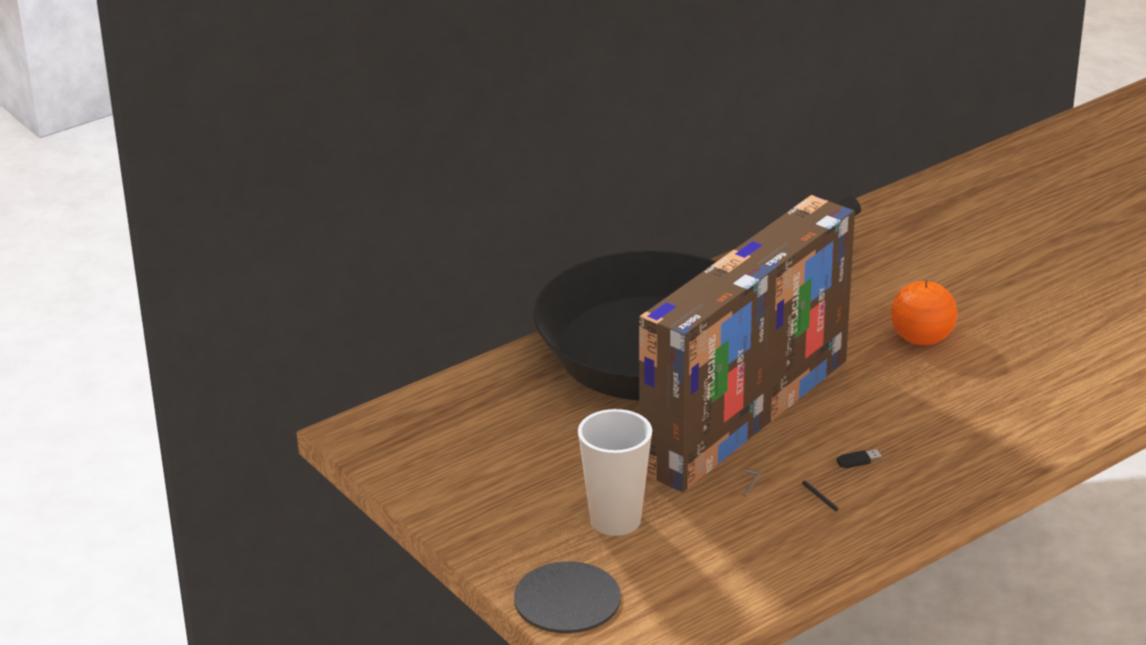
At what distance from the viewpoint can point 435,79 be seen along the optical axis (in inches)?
99.57

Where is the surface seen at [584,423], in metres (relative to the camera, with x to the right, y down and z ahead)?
(0.010, 0.091, 2.059)

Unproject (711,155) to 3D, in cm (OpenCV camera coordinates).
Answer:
(17.4, -21.0, 285.5)

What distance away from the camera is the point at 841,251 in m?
2.227

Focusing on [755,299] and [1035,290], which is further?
[1035,290]

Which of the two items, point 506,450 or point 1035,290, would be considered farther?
point 1035,290

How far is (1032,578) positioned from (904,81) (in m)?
0.884

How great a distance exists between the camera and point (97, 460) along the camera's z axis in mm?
3771

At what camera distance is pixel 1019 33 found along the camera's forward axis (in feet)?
10.248

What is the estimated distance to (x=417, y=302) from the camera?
2.658 meters

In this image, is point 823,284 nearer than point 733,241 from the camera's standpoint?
Yes

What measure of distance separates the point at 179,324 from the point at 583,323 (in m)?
0.444

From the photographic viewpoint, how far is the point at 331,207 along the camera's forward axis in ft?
8.261

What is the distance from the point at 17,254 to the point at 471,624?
1.732 metres

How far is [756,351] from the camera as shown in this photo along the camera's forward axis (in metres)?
2.158

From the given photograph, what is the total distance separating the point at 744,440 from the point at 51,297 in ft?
7.551

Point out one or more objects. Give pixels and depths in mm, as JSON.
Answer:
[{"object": "plug", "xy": [858, 458], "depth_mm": 2165}, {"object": "cup", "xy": [615, 468], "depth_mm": 2033}]

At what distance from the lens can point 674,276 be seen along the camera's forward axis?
2416mm
